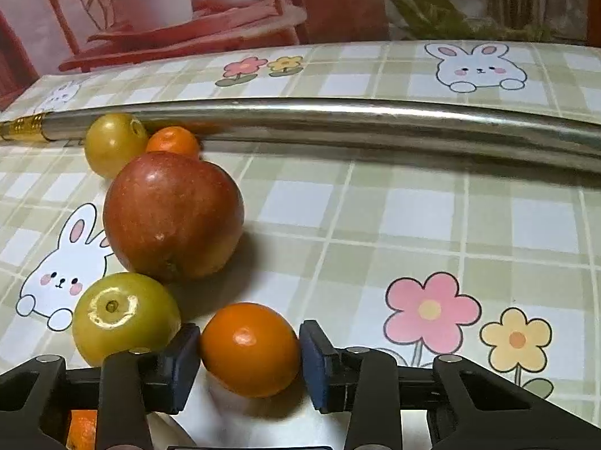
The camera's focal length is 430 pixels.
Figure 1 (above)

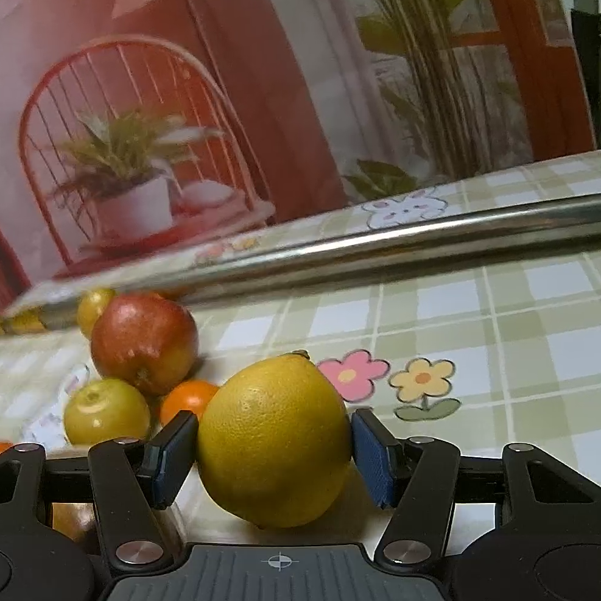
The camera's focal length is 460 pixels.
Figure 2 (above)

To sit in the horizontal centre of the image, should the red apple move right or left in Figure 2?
right
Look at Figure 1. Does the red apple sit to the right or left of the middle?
left
